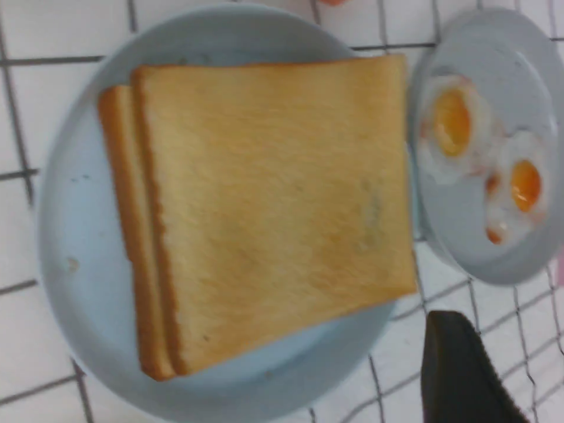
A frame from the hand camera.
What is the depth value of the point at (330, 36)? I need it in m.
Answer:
Approximately 0.252 meters
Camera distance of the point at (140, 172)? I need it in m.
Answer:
Approximately 0.199 meters
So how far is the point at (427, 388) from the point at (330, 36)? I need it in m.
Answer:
Approximately 0.188 meters
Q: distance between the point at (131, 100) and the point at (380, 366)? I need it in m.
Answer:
Approximately 0.196 meters
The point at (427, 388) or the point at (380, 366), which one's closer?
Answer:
The point at (427, 388)
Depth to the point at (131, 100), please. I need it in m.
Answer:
Approximately 0.193 meters
